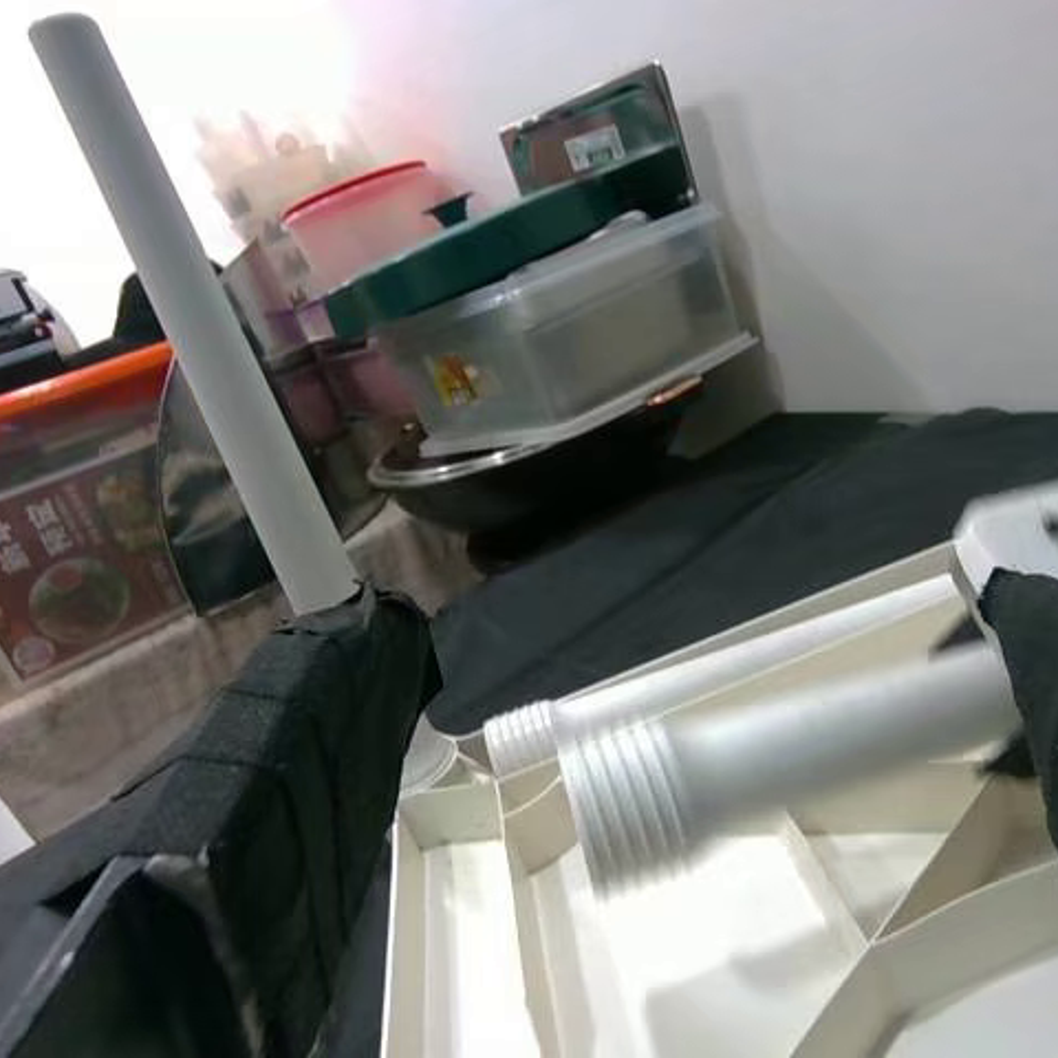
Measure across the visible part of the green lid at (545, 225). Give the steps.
Physical size ≈ 37.8 cm
Opposite edges: (329, 312), (685, 169)
Size in pixels = √((685 − 329)² + (312 − 169)²) = 384 px
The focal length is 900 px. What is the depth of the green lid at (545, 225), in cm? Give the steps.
Depth = focal length × physical size ÷ size in pixels = 900 × 37.8 ÷ 384 = 88.6 cm
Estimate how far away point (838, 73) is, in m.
0.768
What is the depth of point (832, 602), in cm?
47.4
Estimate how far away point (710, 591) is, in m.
0.623
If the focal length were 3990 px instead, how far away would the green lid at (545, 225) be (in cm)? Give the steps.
Depth = focal length × physical size ÷ size in pixels = 3990 × 37.8 ÷ 384 = 392.8 cm
